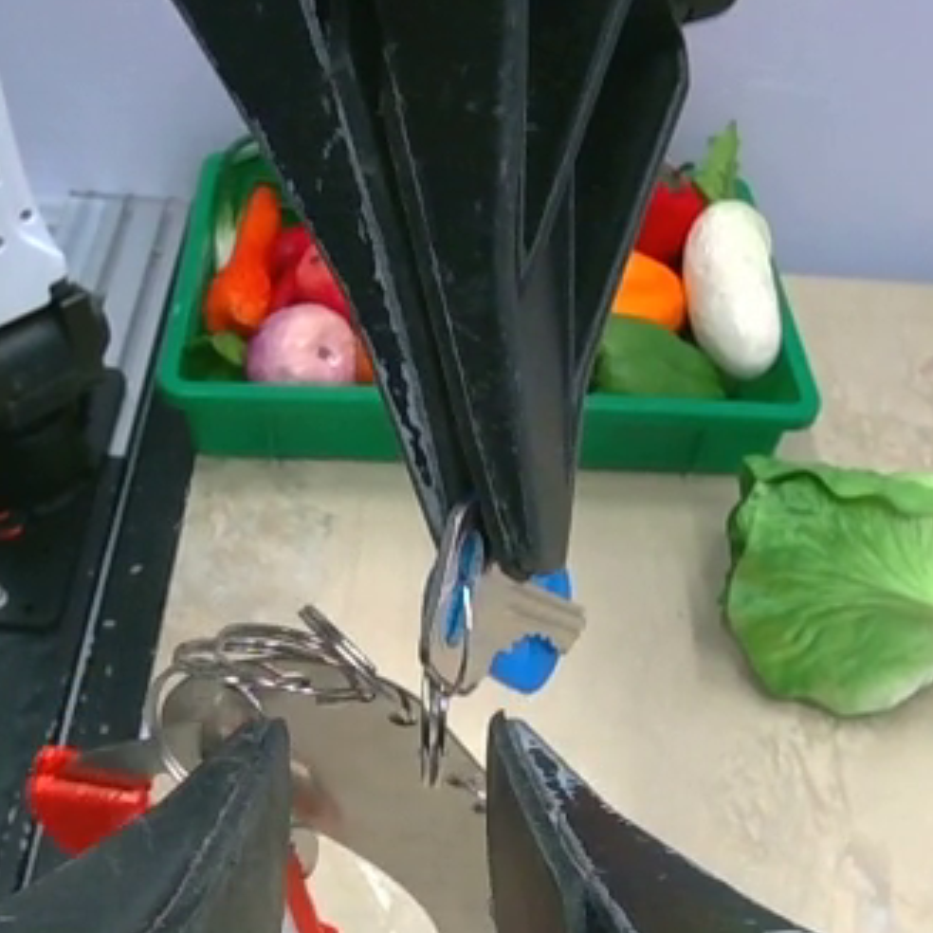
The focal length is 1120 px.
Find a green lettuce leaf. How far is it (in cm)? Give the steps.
Position in the image: (874, 584)
Edges: (898, 703), (920, 477)
Apparent span = sqrt((920 - 898)**2 + (703 - 477)**2) = 227 px
Actual span ~ 11.2 cm
Distance = focal length * actual span / apparent span = 1120 * 11.2 / 227 = 55.3 cm
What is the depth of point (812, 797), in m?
0.54
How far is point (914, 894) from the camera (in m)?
0.51
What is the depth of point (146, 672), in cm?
57.0
